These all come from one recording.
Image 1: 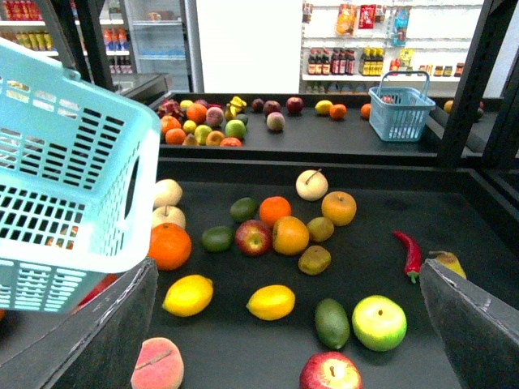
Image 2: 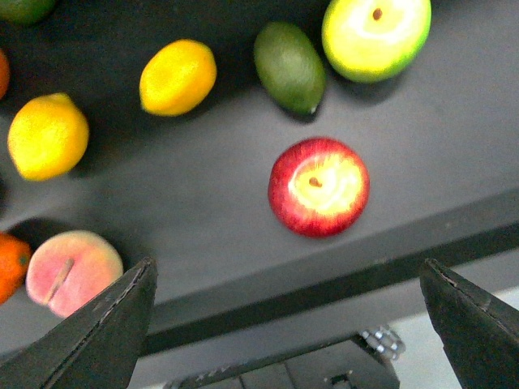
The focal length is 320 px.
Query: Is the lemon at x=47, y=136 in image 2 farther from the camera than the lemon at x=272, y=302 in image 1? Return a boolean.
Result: false
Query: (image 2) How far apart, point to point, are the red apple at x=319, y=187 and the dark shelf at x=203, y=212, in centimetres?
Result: roughly 13.6 centimetres
